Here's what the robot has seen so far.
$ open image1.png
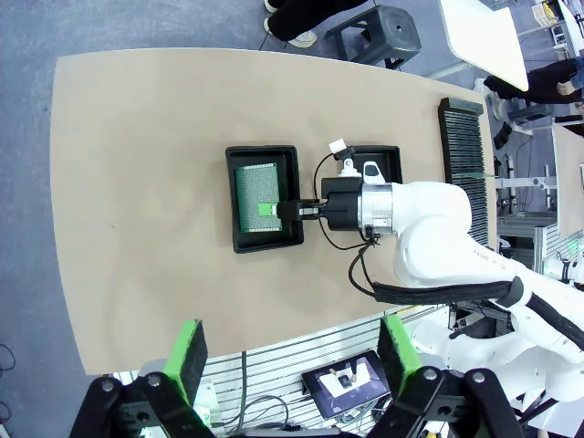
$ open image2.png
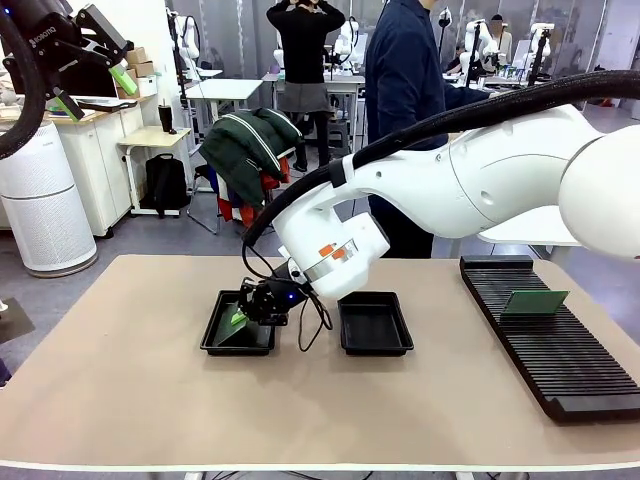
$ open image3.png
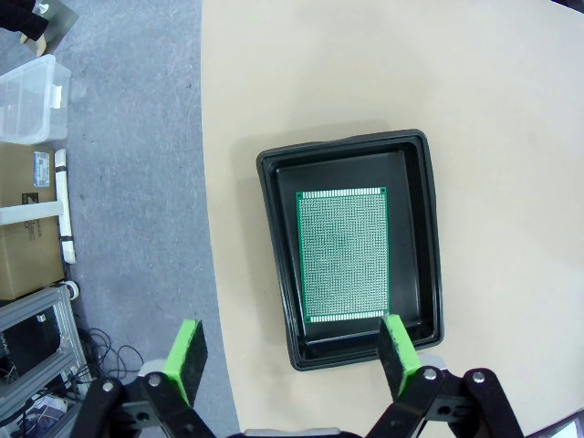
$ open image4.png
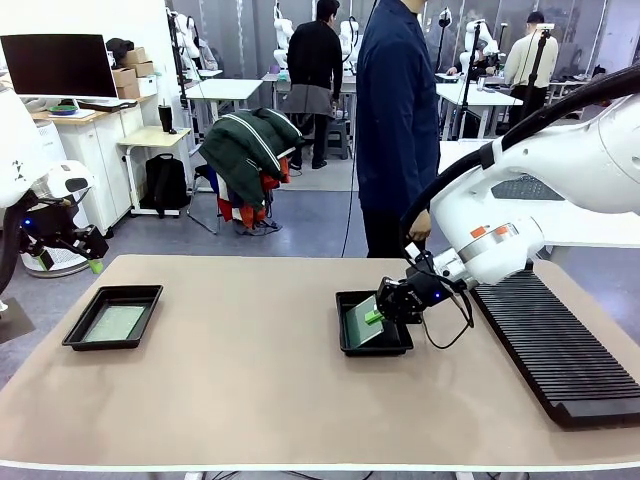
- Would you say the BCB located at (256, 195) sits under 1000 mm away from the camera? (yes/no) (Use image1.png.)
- Yes
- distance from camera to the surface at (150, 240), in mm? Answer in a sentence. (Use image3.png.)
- Seen from the camera, the surface at (150, 240) lies at a depth of 1195 mm.
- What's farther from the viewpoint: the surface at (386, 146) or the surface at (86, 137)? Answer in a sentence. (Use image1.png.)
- Of the surface at (386, 146) and the surface at (86, 137), the more distant from the viewpoint is the surface at (386, 146).
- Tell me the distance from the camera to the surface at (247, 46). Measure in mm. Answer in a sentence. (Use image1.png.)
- The depth of the surface at (247, 46) is 1453 mm.
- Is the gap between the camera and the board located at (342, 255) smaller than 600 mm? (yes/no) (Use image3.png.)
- Yes
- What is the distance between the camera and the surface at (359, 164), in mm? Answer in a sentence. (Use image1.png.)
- The surface at (359, 164) sits 709 mm from the camera.
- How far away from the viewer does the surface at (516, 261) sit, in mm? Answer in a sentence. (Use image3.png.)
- The surface at (516, 261) has a depth from the camera of 286 mm.
